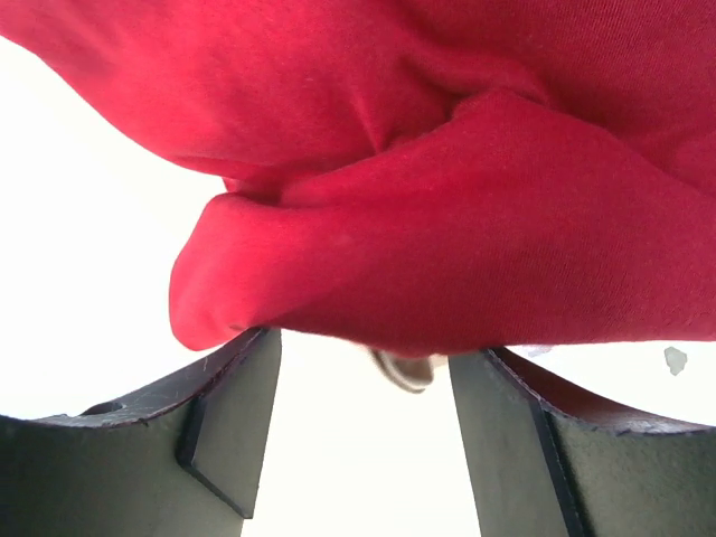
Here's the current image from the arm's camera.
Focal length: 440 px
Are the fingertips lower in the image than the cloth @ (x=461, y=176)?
Yes.
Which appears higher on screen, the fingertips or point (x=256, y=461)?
The fingertips are higher in the picture.
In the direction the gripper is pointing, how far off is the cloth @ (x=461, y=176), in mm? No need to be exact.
Roughly 16 millimeters ahead of the tips.
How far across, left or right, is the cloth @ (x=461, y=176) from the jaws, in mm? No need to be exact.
It's 27 millimeters to the right.
